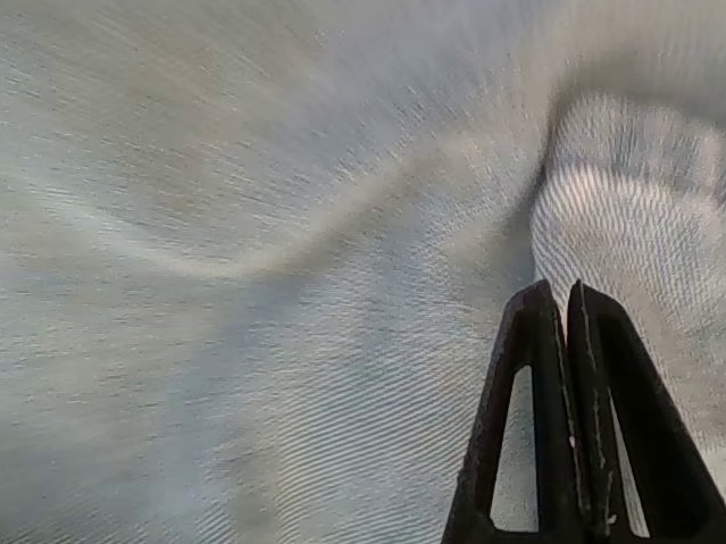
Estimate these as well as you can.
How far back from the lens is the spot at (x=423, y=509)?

17 centimeters

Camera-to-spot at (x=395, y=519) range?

18 centimeters

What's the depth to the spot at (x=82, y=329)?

16 centimeters

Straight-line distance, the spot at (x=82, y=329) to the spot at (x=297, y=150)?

6 centimeters

